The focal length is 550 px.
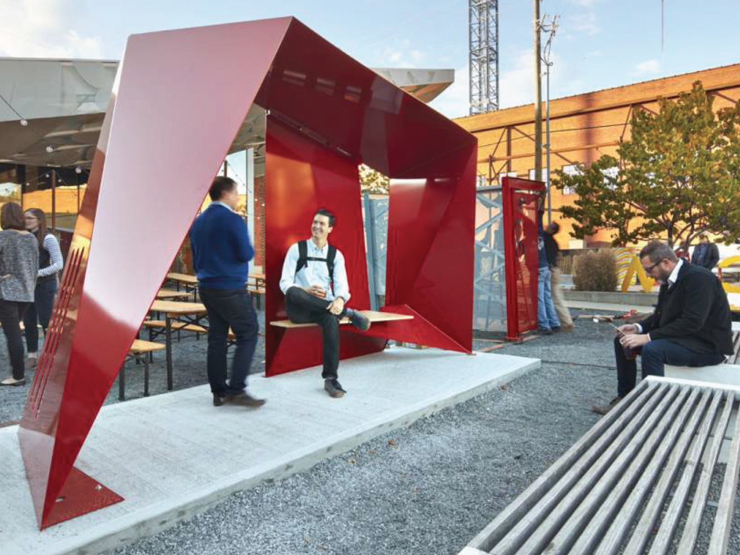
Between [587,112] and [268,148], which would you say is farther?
[587,112]

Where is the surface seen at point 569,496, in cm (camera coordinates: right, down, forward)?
(70, 77, 189)

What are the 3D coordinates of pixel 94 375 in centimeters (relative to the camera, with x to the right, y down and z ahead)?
(-115, 41, 238)

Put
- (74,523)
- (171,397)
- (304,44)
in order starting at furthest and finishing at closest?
1. (171,397)
2. (304,44)
3. (74,523)

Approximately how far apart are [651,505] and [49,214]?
1581 centimetres

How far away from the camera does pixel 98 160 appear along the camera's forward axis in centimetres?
288

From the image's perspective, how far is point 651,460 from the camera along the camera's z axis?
2247 millimetres

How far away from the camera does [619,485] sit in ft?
6.52

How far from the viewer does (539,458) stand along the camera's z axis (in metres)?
3.46

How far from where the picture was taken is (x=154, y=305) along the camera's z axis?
5.66m

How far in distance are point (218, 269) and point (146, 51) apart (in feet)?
5.09

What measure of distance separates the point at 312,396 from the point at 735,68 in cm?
2810

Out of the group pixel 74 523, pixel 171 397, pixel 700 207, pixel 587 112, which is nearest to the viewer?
pixel 74 523

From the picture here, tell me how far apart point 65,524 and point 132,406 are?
1818 millimetres

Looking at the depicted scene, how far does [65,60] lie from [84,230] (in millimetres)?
9096

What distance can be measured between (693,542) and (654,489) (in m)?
0.49

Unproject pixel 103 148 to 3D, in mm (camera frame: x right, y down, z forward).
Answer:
(-1331, -645, 2842)

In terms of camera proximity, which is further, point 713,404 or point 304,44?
point 304,44

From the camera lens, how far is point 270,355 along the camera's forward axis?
16.7 feet

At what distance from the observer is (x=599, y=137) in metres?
28.0

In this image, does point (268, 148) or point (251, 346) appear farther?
point (268, 148)

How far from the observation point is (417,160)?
6.08m

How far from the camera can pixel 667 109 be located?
16201 millimetres
